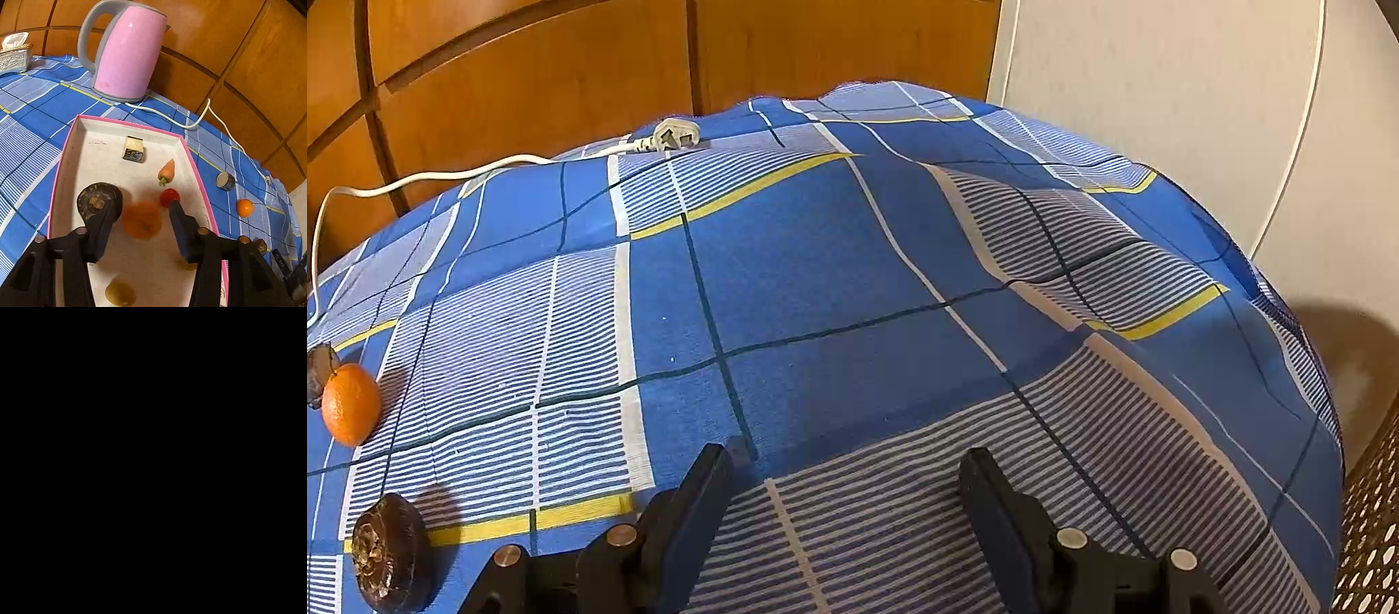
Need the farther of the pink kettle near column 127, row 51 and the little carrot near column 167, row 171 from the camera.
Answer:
The pink kettle.
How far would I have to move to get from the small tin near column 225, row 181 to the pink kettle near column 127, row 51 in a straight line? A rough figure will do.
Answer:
About 13 in.
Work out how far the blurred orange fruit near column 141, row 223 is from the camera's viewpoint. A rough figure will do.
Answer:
About 6 in.
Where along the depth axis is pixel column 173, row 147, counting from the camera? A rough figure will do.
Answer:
About 11 in.
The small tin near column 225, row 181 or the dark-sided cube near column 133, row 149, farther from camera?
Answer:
The small tin.
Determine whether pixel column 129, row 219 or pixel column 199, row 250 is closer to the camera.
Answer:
Pixel column 199, row 250.
